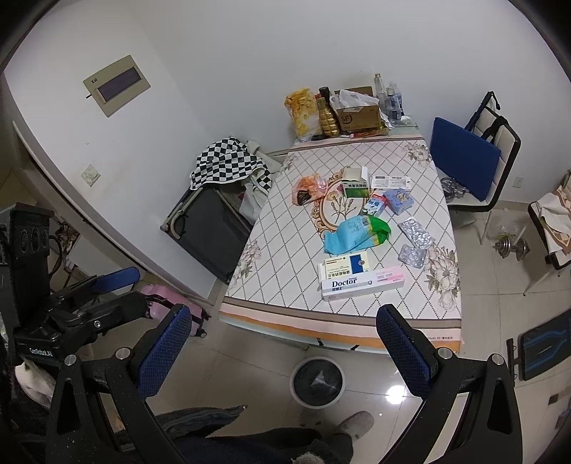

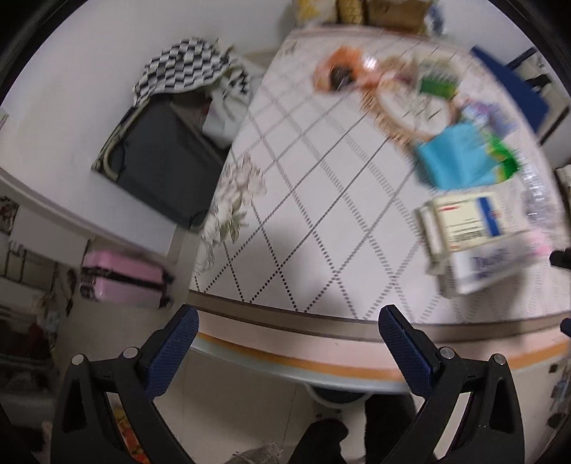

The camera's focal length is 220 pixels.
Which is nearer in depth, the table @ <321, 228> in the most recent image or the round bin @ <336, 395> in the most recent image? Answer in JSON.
{"value": "table"}

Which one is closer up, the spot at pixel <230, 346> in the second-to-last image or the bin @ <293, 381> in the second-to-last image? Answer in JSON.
{"value": "bin @ <293, 381> in the second-to-last image"}

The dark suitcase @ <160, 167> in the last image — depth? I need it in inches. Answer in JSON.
{"value_in": 30.0}

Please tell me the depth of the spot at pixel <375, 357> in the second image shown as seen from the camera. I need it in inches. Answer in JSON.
{"value_in": 7.2}

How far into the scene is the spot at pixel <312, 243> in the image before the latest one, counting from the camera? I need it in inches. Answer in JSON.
{"value_in": 25.8}

